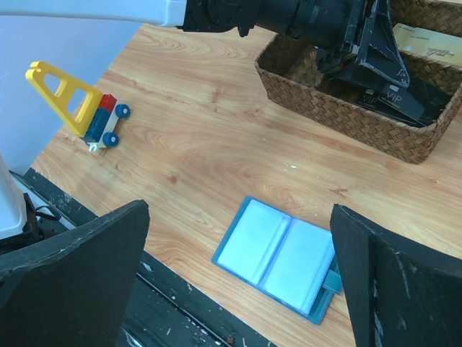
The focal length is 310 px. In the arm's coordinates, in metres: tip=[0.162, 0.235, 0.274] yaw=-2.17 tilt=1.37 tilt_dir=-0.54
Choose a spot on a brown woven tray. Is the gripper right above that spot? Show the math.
Brown woven tray: at (299, 88)
Spot straight below the gripper: (313, 280)
Gap right in the image ≈ 0.013 m (measured parallel to the ground, though from here the point appears left of the landing spot)
Gap up in the image ≈ 0.226 m
Image right, in the arm's axes = (cos(yaw), sin(yaw)) = (cos(-2.17), sin(-2.17)) = (-0.564, -0.826)
Image up, in the arm's axes = (-sin(yaw), cos(yaw)) = (0.826, -0.564)
Move = gap right · image right + gap up · image up = 0.013 · (-0.564, -0.826) + 0.226 · (0.826, -0.564) = (0.179, -0.138) m
Goal = tip + move = (0.162, 0.235) + (0.179, -0.138) = (0.341, 0.097) m
Distance to move = √(0.179² + (-0.138)²) = 0.226 m
Lined up (within 0.02 m)? 0.226 ≥ 0.02, so no
